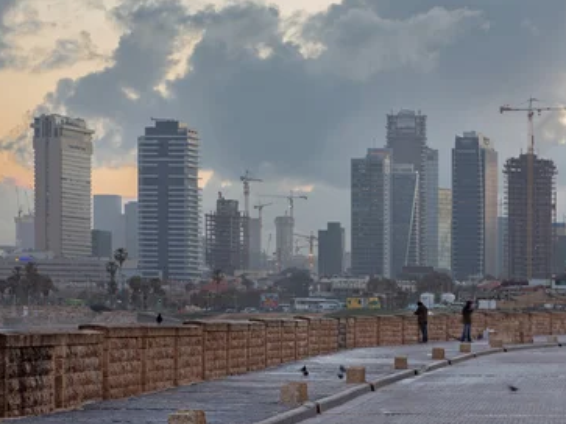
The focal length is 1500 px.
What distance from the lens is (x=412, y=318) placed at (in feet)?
211

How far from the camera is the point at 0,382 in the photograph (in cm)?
2063

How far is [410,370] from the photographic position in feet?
125

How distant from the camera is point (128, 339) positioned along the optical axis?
2624 cm

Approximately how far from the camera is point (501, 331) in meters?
65.7

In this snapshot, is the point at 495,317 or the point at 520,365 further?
the point at 495,317

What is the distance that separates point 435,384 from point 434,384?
3 centimetres

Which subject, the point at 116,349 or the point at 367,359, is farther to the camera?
the point at 367,359

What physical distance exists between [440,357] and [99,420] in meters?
24.7

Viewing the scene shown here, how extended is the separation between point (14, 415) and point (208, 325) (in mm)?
11027

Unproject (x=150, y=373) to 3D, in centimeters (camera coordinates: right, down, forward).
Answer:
(-242, 295, 2760)

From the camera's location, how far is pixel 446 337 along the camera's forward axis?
69341mm

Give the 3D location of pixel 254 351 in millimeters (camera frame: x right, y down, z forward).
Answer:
(-685, 3415, 36796)

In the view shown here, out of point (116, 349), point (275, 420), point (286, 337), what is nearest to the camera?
point (275, 420)

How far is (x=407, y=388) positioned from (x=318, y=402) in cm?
702

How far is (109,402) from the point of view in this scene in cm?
2467

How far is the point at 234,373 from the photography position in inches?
1358

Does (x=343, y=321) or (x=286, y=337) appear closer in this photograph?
(x=286, y=337)

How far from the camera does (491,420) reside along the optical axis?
75.8ft

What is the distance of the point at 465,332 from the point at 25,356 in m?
39.9

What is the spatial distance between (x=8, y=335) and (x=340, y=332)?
33.4 meters

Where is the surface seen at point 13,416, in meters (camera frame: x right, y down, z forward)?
(-3.75, 2.85, 21.04)

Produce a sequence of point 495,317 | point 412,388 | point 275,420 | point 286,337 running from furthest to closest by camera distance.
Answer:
point 495,317, point 286,337, point 412,388, point 275,420
